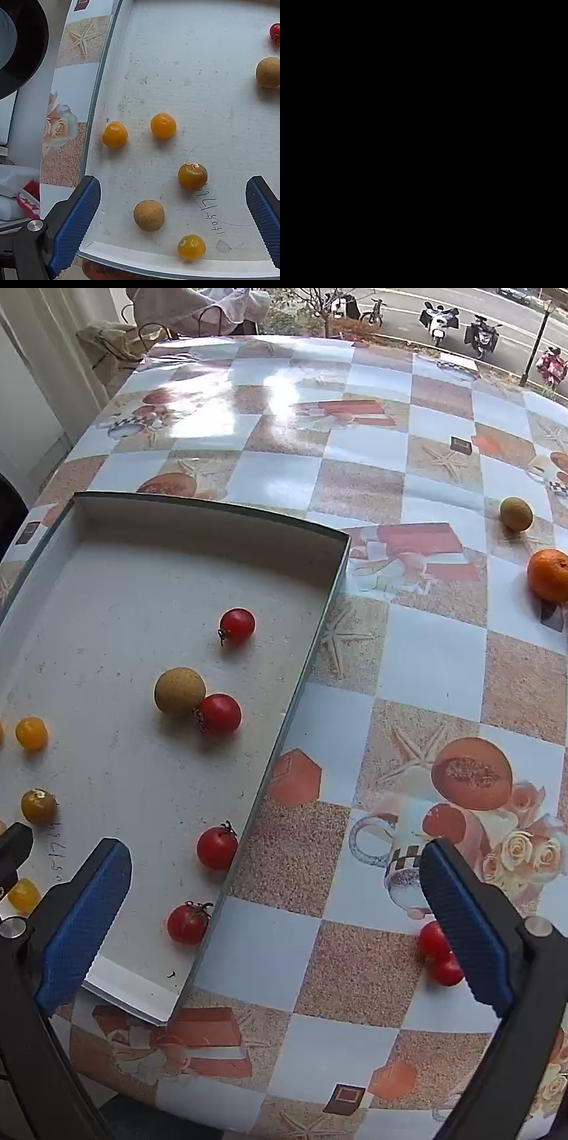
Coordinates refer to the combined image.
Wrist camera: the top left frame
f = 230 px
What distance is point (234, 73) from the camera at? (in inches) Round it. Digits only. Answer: 7
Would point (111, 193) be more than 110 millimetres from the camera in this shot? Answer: Yes
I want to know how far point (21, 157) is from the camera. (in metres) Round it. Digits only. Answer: 0.87
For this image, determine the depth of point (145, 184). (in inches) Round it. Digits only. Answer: 8
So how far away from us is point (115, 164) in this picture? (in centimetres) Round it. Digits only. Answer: 20
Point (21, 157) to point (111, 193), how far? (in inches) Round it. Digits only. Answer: 32
